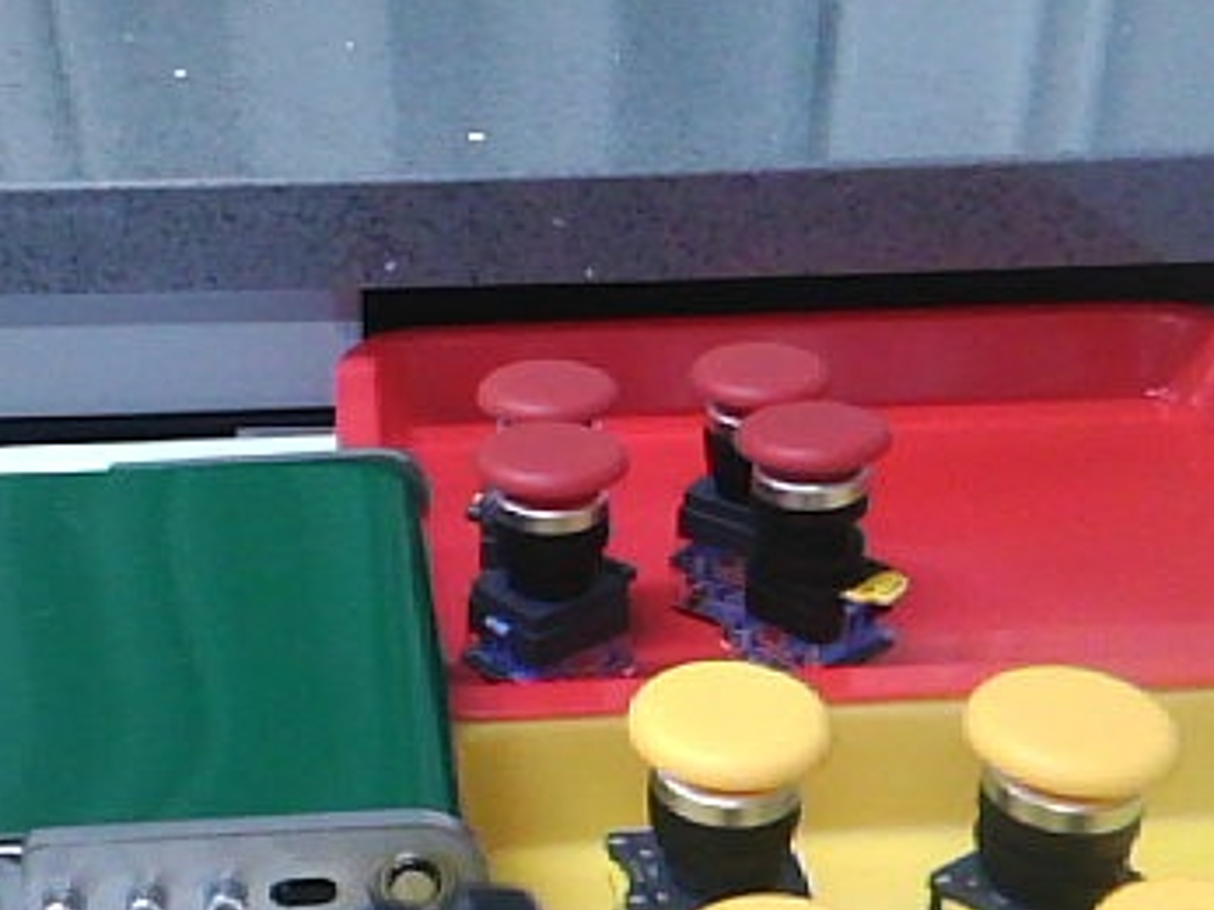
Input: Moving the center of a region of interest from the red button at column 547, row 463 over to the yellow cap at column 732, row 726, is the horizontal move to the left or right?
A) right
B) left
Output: A) right
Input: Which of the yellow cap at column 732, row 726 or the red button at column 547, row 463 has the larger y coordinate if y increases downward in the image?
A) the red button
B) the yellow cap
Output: B) the yellow cap
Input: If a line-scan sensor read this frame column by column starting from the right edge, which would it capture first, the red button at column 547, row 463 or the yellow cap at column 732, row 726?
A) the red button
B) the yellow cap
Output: B) the yellow cap
